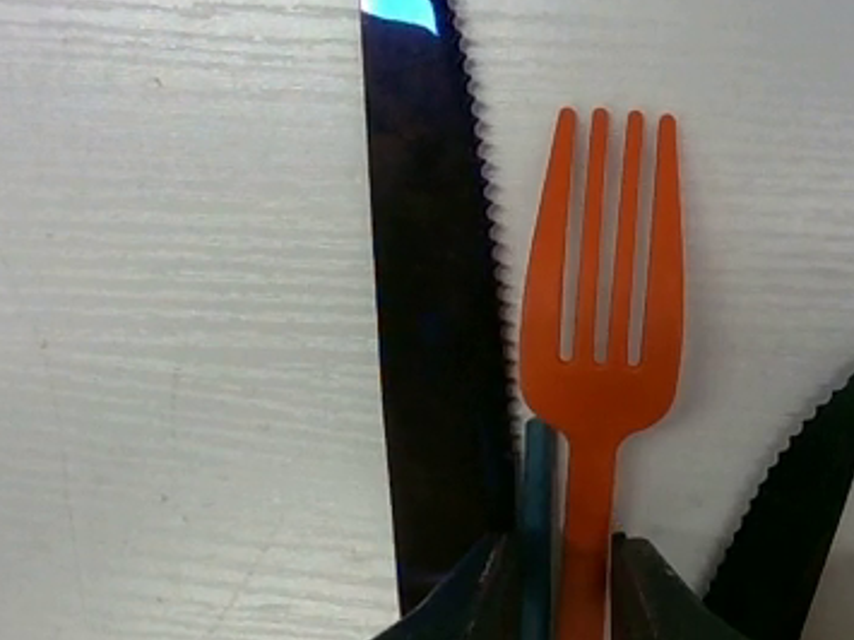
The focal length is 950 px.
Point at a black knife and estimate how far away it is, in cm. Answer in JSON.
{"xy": [434, 249], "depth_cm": 14.3}
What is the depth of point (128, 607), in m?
0.161
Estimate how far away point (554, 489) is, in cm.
15.2
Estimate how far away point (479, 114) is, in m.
0.139
